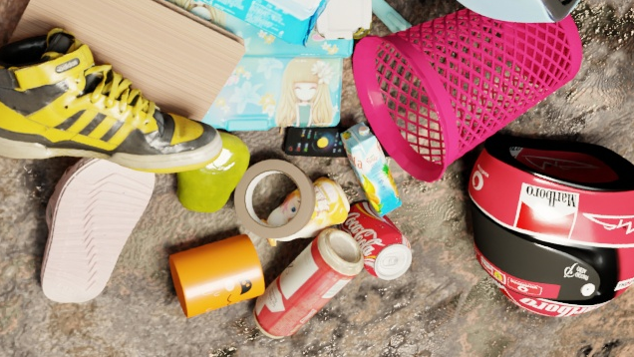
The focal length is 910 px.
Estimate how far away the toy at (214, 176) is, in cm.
105.7
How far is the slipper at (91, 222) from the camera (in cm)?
101.6
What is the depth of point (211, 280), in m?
1.083
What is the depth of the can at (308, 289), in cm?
114.3
